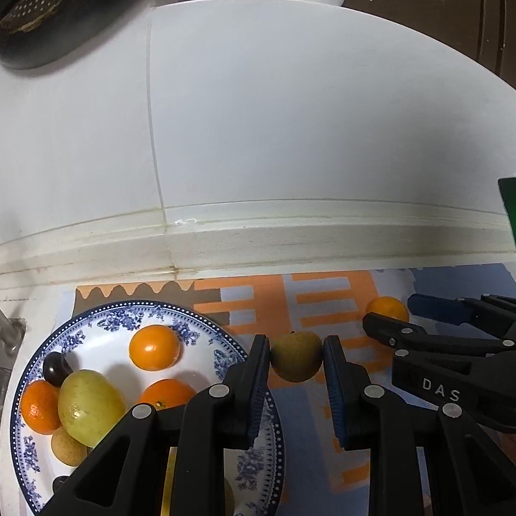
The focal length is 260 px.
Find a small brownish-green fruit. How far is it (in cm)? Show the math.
Position in the image: (296, 356)
Opposite edges: (296, 331), (297, 383)
Size in pixels = sqrt((297 - 296)**2 + (383 - 331)**2) = 52 px
Actual size ~ 2.5 cm
Distance = focal length * actual size / size in pixels = 260 * 2.5 / 52 = 12.5 cm
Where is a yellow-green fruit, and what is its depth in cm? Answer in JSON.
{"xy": [89, 405], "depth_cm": 9.2}
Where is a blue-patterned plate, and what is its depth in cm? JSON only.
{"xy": [100, 315], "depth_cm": 17.2}
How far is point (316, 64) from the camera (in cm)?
14.9
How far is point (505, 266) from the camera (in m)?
0.29
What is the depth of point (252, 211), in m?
0.23
